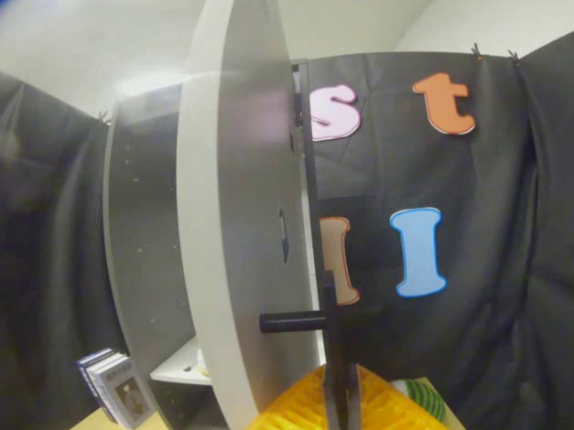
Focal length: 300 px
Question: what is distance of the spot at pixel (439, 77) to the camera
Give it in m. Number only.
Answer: 0.885

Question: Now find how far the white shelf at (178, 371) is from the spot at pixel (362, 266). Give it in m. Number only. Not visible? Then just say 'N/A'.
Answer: 0.649

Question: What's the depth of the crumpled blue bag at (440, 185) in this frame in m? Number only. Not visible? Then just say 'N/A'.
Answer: N/A

